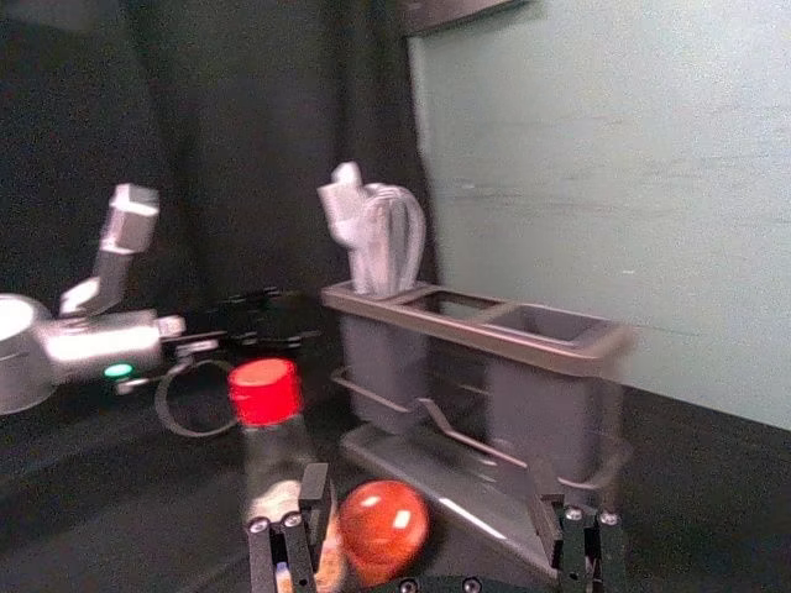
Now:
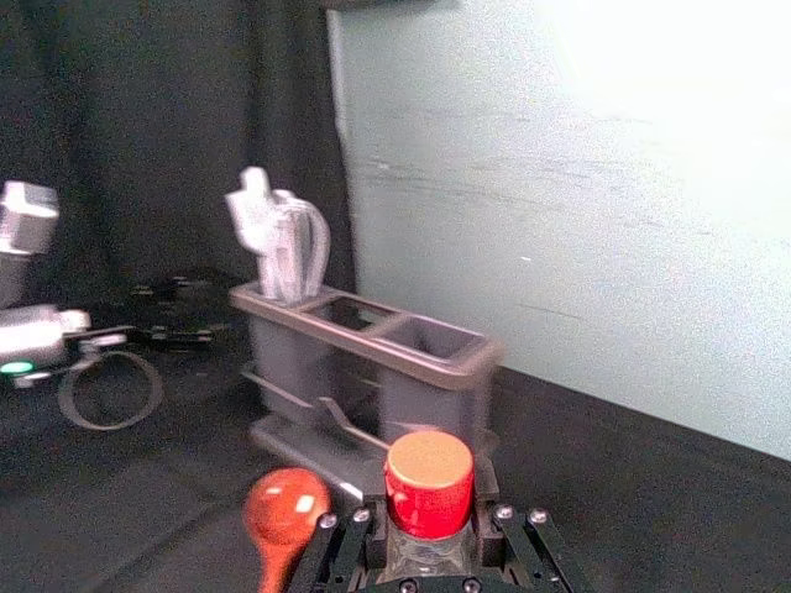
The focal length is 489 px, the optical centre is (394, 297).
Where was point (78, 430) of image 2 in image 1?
[172, 438]
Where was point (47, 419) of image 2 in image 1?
[144, 429]
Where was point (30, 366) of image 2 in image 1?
[130, 369]
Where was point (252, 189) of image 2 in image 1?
[345, 182]
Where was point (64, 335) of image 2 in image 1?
[161, 339]
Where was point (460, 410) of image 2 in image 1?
[586, 404]
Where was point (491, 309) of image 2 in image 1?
hidden
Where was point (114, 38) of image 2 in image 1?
[215, 78]
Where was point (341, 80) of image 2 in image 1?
[424, 104]
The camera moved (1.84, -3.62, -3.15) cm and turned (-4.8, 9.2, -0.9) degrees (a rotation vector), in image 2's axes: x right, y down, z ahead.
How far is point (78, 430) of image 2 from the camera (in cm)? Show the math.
In image 1: (172, 438)
Lens distortion: small
Corrected for the turn = (172, 438) rotated by (4.8, -9.2, 0.9) degrees = (73, 401)
Disparity in y = 401 - 430 = -29 px
Pixels from centre = 401 - 297 = 104 px
Depth = (focal length · move down - pixels from centre · move ahead) / disparity = (489 · (-3.62) - 104 · (-3.15)) / (-29) = (-1770.18 - (-327.6)) / (-29) = -1442.58 / (-29) = 49.7 cm
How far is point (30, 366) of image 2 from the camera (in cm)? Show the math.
In image 1: (130, 369)
Lens distortion: small
Corrected for the turn = (130, 369) rotated by (4.8, -9.2, 0.9) degrees = (20, 328)
Disparity in y = 328 - 366 = -38 px
Pixels from centre = 328 - 297 = 31 px
Depth = (focal length · move down - pixels from centre · move ahead) / disparity = (489 · (-3.62) - 31 · (-3.15)) / (-38) = (-1770.18 - (-97.65)) / (-38) = -1672.53 / (-38) = 44.0 cm
